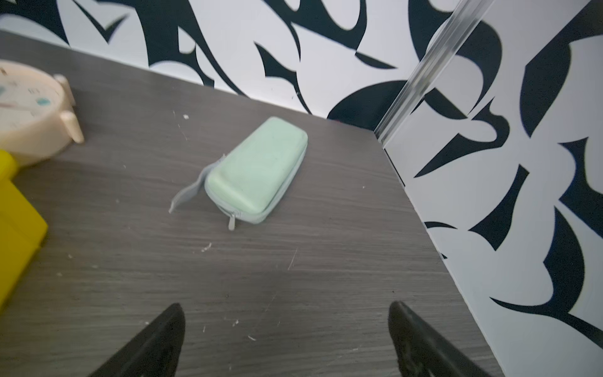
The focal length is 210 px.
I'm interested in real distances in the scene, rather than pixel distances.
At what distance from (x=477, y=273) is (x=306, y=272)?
11.59 inches

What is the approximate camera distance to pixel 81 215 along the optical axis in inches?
7.61

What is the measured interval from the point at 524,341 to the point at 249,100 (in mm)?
536

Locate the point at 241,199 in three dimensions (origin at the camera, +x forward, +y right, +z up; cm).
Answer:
(21.7, -5.1, -1.1)

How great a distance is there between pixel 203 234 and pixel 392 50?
46.5 centimetres

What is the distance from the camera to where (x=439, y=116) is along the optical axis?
411 mm

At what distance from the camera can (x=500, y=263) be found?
0.302m

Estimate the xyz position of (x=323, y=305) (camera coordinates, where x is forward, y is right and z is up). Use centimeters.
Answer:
(20.9, 3.1, -10.8)

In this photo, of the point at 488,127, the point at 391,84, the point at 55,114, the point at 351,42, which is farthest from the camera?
the point at 391,84

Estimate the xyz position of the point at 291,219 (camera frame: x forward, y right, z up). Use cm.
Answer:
(26.3, 0.0, -3.6)

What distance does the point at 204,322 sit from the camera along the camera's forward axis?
17.2cm

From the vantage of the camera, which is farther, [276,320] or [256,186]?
[256,186]

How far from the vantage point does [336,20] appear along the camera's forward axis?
0.379 m

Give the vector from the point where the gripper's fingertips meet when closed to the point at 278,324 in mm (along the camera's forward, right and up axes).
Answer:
(93, -10, -62)

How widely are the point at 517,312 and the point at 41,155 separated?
1.903 feet

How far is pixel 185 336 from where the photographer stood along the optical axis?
0.163 meters

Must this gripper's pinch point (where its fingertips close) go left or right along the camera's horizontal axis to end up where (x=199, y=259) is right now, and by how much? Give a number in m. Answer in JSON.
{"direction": "left", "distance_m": 0.086}

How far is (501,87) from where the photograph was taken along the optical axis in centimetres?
32.0

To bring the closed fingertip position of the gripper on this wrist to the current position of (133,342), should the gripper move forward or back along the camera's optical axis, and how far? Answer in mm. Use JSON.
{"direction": "back", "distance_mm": 26}

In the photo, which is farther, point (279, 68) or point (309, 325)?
point (279, 68)

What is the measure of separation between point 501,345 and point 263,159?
1.308 feet

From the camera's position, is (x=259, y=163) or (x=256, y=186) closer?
(x=256, y=186)

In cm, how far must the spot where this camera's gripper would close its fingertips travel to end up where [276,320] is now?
11.2

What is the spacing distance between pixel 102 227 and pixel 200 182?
9.1 centimetres

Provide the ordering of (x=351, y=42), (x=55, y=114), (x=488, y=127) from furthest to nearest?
1. (x=351, y=42)
2. (x=488, y=127)
3. (x=55, y=114)

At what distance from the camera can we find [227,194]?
215mm

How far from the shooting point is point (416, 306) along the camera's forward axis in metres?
0.243
